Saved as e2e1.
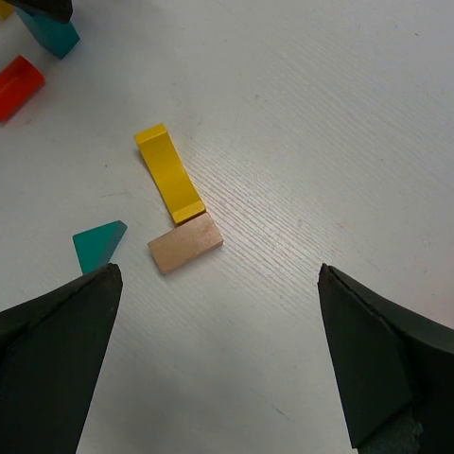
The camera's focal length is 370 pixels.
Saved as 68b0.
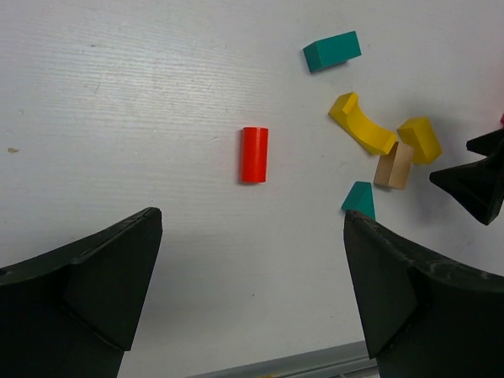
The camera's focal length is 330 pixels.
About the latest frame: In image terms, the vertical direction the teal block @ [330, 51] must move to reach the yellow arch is down.
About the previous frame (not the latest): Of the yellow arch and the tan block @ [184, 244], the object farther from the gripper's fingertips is the yellow arch.
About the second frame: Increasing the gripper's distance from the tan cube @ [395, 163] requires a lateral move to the left.
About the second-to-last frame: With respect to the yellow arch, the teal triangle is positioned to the left in the frame.
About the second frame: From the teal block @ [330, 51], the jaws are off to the left as seen in the photo.
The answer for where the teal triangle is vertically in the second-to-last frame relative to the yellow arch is down.
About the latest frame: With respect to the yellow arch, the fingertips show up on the left side of the frame.
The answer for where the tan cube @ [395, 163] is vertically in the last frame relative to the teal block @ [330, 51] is down.
